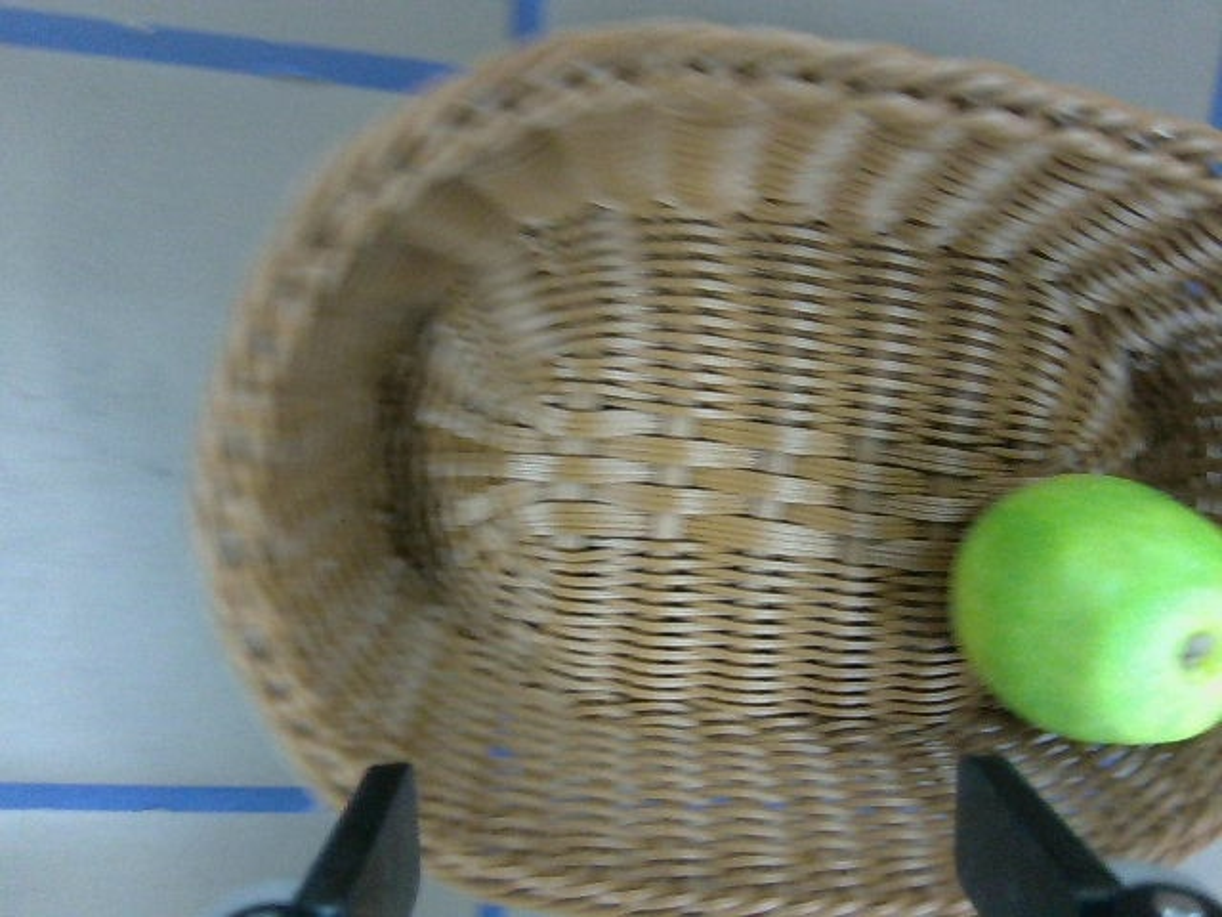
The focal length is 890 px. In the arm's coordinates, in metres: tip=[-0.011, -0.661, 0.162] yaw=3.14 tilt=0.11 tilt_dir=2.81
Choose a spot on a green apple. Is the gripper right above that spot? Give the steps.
Green apple: at (1089, 574)
Spot straight below the gripper: (615, 587)
Gap right in the picture ≈ 0.127 m
Gap up in the picture ≈ 0.012 m
Picture right, in the arm's axes = (cos(yaw), sin(yaw)) = (cos(3.14), sin(3.14)) = (-1.000, 0.002)
Picture up, in the arm's axes = (-sin(yaw), cos(yaw)) = (-0.002, -1.000)
Move = gap right × picture right + gap up × picture up = 0.127 × (-1.000, 0.002) + 0.012 × (-0.002, -1.000) = (-0.127, -0.012) m
Goal = tip + move = (-0.011, -0.661) + (-0.127, -0.012) = (-0.138, -0.673) m
Length of the move = √((-0.127)² + (-0.012)²) = 0.128 m
Lined up (within 0.02 m)? 0.128 ≥ 0.02, so no
